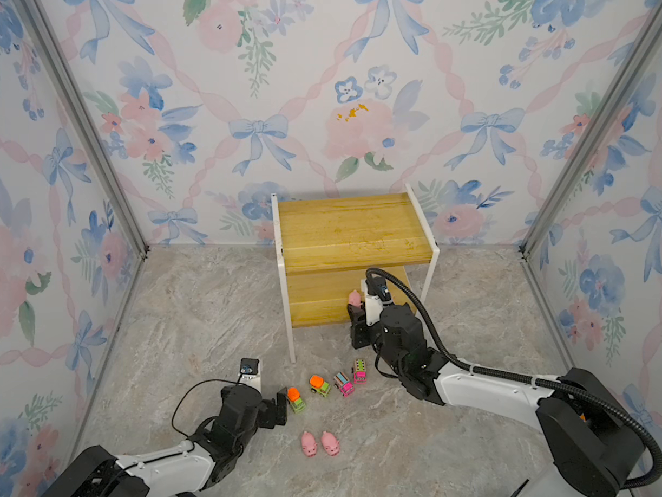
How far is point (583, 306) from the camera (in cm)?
102.0
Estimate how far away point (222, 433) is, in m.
0.69
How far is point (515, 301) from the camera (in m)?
1.10
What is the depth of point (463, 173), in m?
1.06
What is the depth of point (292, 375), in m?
0.97
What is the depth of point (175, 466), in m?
0.55
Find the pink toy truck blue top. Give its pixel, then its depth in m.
(342, 382), 0.922 m
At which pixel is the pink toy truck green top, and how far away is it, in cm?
(360, 377), 93.8 cm
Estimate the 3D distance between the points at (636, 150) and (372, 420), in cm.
80.2
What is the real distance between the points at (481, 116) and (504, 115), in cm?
5.1
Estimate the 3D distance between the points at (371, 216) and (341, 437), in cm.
47.4
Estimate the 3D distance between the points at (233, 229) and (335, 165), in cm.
37.1
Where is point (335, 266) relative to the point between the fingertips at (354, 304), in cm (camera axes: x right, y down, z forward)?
-4.9, -7.5, -14.4
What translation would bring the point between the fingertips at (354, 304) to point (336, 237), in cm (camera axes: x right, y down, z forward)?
-4.4, -13.4, -9.9
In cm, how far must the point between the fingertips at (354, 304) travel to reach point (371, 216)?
19.3
